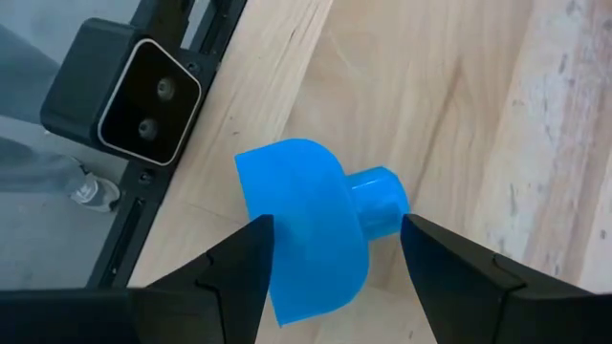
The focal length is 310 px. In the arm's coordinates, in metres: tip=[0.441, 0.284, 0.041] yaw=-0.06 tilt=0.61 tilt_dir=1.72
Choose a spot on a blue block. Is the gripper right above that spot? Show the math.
Blue block: pixel (306, 225)
Going straight down, the gripper lands at: (337, 227)
Offset right in the image: about -0.011 m
Offset up in the image: about 0.001 m
Image right, in the arm's axes = (cos(yaw), sin(yaw)) = (cos(-0.06), sin(-0.06)) = (0.998, -0.060)
Image up, in the arm's axes = (-sin(yaw), cos(yaw)) = (0.060, 0.998)
Move = offset right * image right + offset up * image up = -0.011 * (0.998, -0.060) + 0.001 * (0.060, 0.998) = (-0.011, 0.002) m
Target = tip + move = (0.441, 0.284) + (-0.011, 0.002) = (0.430, 0.286) m
Distance to move = sqrt((-0.011)^2 + 0.002^2) = 0.011 m
Lined up (within 0.02 m)? 0.011 < 0.02, so yes
